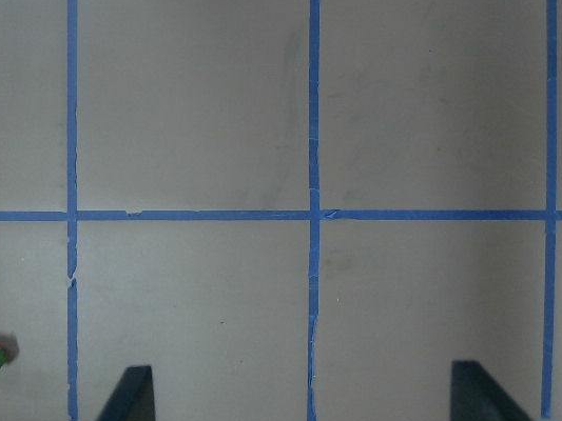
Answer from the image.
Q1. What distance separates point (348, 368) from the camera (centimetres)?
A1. 49.8 cm

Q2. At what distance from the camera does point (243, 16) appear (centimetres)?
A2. 47.7 cm

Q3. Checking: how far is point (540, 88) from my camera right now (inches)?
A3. 19.3 in

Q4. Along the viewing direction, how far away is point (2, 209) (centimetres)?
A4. 47.9 cm

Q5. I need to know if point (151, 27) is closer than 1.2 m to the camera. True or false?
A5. True

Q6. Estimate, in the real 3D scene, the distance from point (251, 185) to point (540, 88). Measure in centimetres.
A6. 30.1 cm

